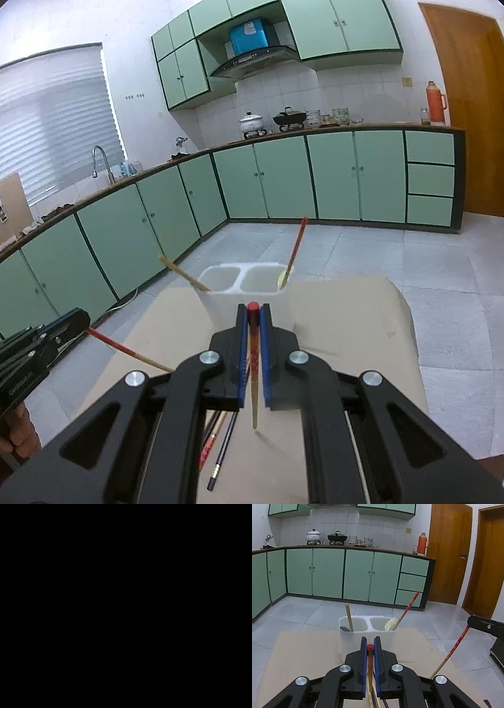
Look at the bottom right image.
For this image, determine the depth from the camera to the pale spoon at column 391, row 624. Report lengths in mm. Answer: around 386 mm
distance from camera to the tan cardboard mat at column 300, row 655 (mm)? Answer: around 360 mm
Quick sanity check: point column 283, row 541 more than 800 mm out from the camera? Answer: yes
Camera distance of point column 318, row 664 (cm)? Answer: around 34.5 cm
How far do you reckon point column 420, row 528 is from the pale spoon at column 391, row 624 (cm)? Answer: around 219.9 cm
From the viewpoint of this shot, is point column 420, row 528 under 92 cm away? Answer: no
